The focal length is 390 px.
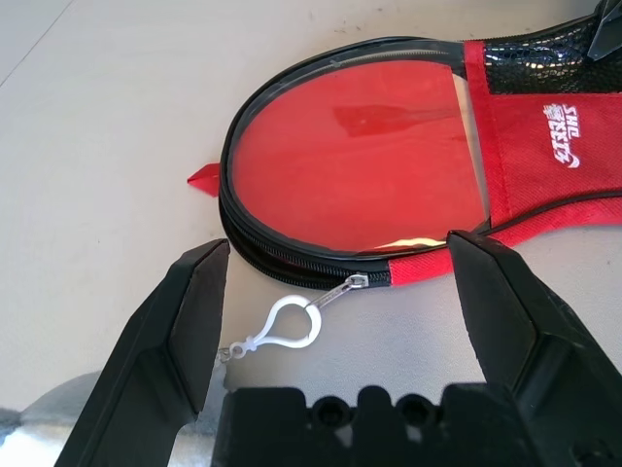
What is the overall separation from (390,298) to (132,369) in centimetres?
13.9

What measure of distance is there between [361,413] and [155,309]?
50mm

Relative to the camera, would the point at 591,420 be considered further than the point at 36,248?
No

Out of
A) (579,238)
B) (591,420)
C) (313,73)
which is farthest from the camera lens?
(313,73)

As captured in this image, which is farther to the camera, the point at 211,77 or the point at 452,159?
the point at 211,77

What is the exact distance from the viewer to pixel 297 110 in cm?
24.9

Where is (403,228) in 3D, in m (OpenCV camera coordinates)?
(0.047, -0.004, 0.197)

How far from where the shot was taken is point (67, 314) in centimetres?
21.6

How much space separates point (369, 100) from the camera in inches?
9.52

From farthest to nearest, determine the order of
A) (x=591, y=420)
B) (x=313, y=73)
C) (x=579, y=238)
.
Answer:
(x=313, y=73)
(x=579, y=238)
(x=591, y=420)

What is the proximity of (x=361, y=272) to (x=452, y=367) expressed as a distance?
5.8cm

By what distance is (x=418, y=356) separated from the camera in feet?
0.58

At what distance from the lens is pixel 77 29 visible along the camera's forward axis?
0.36 meters

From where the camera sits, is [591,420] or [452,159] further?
[452,159]

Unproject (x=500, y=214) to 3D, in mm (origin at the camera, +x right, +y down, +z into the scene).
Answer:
(93, -11, 189)

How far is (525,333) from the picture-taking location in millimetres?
77

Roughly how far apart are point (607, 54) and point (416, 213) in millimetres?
146

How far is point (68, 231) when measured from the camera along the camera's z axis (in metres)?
0.24

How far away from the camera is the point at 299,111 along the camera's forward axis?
0.25m

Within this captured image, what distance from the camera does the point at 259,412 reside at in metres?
0.06

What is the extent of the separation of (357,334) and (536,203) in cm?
10.9

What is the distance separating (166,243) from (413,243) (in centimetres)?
14.1

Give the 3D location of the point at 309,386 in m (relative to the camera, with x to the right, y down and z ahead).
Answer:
(-0.001, 0.070, 0.178)
